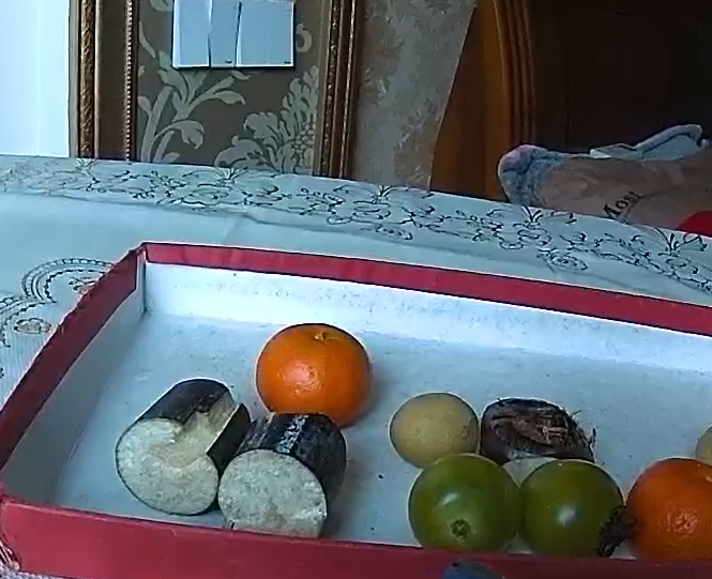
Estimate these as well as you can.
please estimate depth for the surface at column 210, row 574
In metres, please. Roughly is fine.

0.20 m

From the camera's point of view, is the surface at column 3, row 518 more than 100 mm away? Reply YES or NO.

YES

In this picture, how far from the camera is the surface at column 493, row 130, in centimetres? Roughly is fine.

125 cm

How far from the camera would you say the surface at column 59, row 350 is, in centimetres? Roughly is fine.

27 cm

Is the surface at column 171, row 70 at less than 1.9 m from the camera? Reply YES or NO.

YES

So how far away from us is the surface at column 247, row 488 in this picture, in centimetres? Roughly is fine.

22 cm

